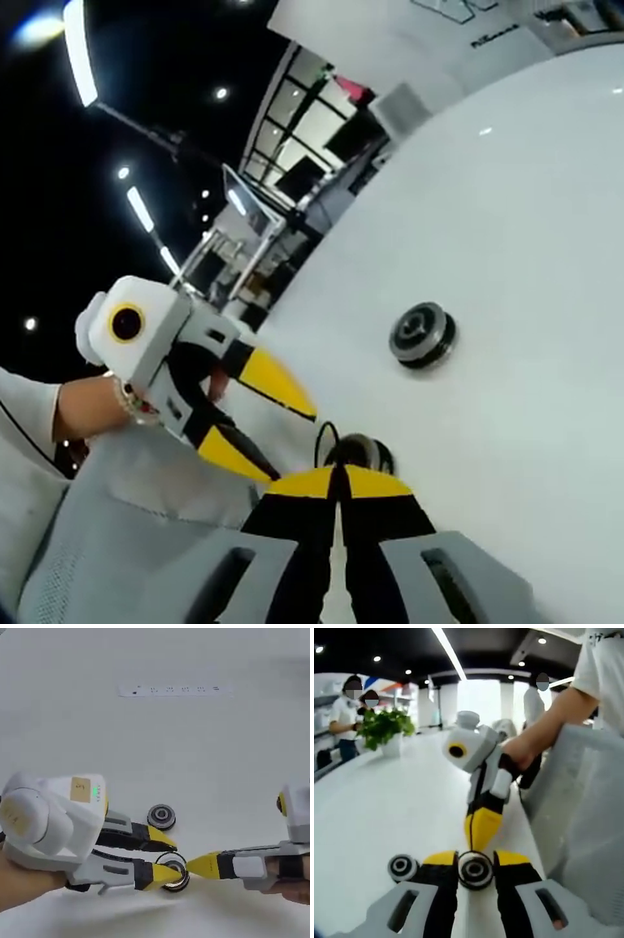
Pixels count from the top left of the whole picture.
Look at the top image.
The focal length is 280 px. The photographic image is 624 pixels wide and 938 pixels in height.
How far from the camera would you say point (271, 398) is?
0.134 m

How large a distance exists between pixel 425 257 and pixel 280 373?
6.99 inches

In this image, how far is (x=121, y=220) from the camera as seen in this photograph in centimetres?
281.1

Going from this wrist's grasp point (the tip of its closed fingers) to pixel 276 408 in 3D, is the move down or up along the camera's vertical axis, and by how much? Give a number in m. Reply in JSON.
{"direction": "down", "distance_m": 0.039}

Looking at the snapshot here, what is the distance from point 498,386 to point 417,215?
0.884 ft

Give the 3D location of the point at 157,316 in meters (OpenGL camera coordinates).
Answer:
(-0.108, -0.002, -0.171)

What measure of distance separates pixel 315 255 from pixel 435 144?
0.393 m

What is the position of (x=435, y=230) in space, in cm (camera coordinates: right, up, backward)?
(12.5, 8.5, -25.2)

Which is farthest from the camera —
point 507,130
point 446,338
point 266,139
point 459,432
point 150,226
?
point 266,139

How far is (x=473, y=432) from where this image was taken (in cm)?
10.3

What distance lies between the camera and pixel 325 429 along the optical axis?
0.197m

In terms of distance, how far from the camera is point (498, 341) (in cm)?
12.2

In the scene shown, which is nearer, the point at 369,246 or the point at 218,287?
the point at 369,246

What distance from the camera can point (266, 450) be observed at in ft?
0.834

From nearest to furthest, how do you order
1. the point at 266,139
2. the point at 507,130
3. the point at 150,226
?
the point at 507,130 → the point at 150,226 → the point at 266,139

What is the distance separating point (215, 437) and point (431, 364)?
133 millimetres

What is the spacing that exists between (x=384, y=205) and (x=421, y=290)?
0.315 meters

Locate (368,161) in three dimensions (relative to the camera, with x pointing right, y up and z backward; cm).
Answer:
(41.9, 120.3, -192.0)

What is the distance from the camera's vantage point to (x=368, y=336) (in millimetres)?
234

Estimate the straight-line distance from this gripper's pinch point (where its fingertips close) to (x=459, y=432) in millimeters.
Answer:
57

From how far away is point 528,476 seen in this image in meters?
0.067

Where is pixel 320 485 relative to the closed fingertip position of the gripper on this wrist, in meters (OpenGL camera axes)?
(-0.014, 0.012, 0.041)

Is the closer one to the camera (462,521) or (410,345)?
(462,521)

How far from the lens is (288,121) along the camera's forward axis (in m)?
3.217

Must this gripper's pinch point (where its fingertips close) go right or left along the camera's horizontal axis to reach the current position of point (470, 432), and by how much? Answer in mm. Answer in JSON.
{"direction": "right", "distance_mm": 58}

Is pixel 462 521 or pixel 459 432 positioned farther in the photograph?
pixel 459 432

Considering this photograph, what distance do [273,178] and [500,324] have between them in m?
5.011
